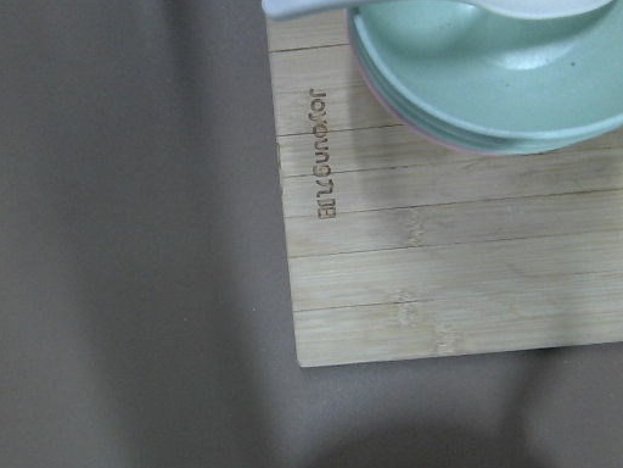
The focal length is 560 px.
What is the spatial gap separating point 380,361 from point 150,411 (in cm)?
14.3

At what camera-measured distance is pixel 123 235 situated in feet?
1.08

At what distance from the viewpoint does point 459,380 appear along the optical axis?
0.34 metres

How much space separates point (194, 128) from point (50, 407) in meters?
0.19

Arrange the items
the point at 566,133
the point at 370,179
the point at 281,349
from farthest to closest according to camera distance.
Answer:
the point at 281,349 > the point at 370,179 > the point at 566,133

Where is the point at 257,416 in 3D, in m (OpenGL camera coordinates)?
(-0.033, -0.111, -0.344)

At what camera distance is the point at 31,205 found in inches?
12.88

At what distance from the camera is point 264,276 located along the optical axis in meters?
0.33

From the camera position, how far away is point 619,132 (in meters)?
0.31

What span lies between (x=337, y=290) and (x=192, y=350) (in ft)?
0.32

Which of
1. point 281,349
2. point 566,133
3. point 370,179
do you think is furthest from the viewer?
point 281,349

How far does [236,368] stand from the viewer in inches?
13.40

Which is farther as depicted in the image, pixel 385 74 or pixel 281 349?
pixel 281 349

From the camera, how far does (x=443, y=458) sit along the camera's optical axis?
1.143 ft

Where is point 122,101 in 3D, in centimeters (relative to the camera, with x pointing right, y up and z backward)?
(-10.9, 7.6, -32.0)

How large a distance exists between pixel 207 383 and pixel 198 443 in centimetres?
3.9

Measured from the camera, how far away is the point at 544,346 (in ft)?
1.06

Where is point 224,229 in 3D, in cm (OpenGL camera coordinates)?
(-5.1, 0.3, -32.9)

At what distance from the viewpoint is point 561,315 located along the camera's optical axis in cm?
32.2

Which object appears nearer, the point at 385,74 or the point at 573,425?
the point at 385,74

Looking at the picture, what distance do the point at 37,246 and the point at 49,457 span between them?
132 mm

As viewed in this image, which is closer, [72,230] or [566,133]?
[566,133]
